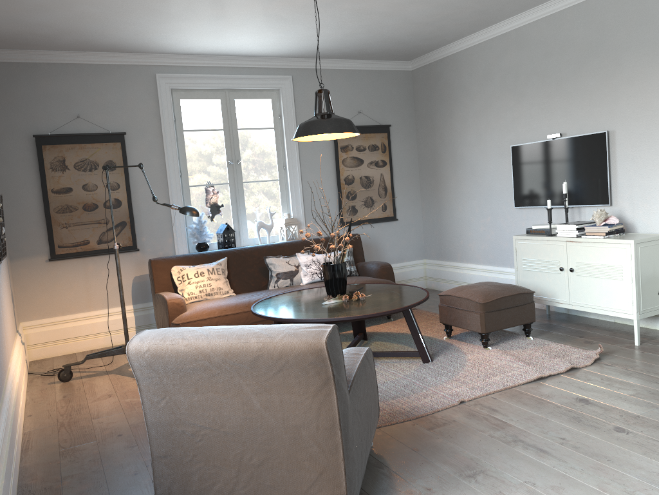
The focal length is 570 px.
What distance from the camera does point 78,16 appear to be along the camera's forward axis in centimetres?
427

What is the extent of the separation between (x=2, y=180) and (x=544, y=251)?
470 cm

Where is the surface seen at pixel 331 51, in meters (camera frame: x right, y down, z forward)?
(0.02, -2.01, 5.98)

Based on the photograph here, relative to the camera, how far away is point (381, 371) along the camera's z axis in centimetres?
393

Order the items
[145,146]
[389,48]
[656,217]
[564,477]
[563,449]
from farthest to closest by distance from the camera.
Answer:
[389,48] → [145,146] → [656,217] → [563,449] → [564,477]

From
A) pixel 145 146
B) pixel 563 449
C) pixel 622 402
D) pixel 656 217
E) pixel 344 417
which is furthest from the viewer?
pixel 145 146

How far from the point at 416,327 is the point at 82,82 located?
12.4 feet

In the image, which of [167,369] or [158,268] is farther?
[158,268]

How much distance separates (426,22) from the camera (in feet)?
17.1

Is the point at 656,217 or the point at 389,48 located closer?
the point at 656,217

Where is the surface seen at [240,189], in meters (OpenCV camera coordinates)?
(-0.94, -0.57, 6.03)

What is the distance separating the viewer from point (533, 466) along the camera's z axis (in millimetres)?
2496

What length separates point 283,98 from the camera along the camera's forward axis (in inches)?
242

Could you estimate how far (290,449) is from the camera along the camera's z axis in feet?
6.83

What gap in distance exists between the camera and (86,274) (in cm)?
535

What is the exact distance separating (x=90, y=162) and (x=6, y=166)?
68 cm

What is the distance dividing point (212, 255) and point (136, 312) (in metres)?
1.00

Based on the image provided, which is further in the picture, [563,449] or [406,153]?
[406,153]

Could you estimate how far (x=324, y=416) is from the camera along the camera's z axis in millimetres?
2027

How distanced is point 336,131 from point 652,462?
2.58 metres

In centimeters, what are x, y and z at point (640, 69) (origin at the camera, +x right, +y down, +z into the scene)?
(236, -132, 433)

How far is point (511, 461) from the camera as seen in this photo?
2553mm

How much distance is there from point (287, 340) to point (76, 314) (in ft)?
13.2
